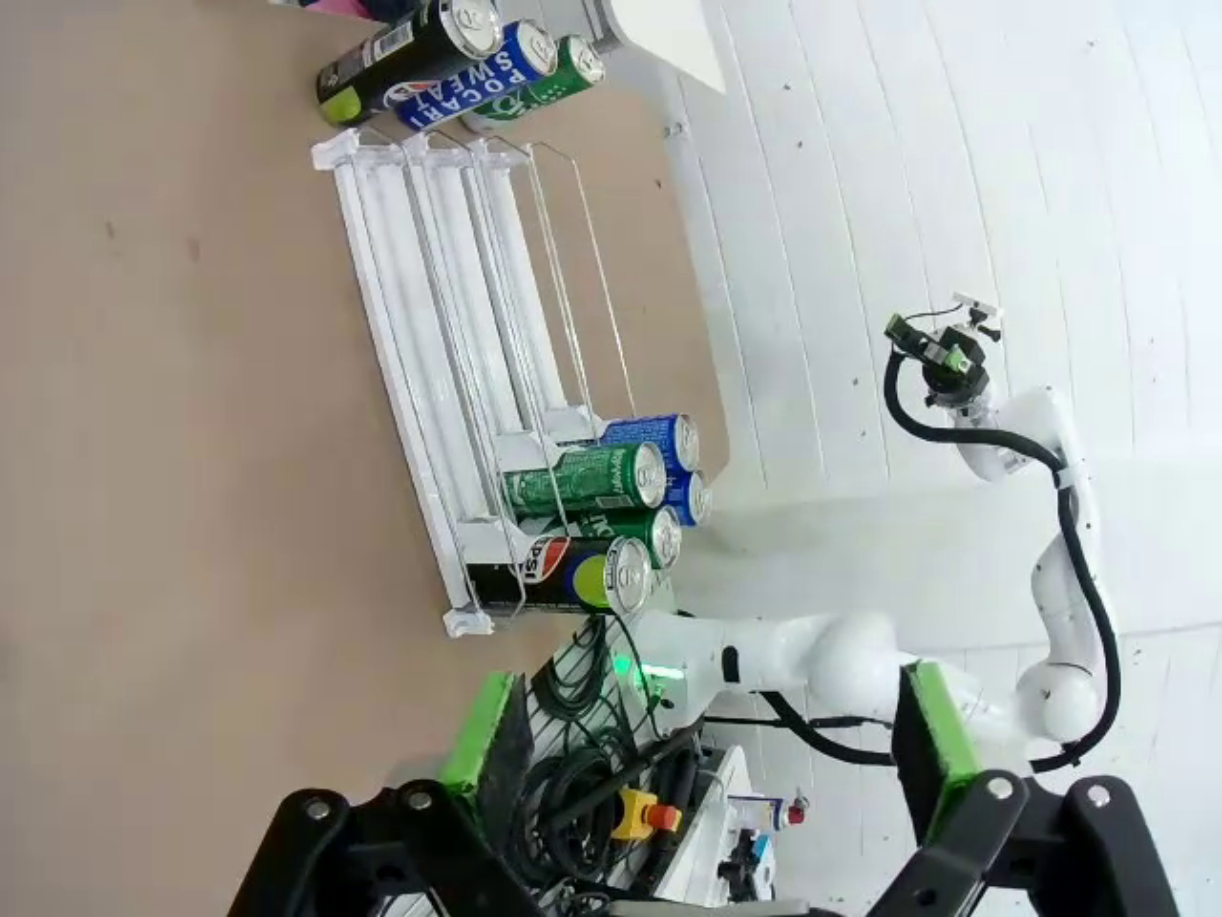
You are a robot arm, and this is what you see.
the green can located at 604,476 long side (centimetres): 13.0
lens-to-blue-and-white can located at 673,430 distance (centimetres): 57.5
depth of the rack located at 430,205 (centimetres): 51.9
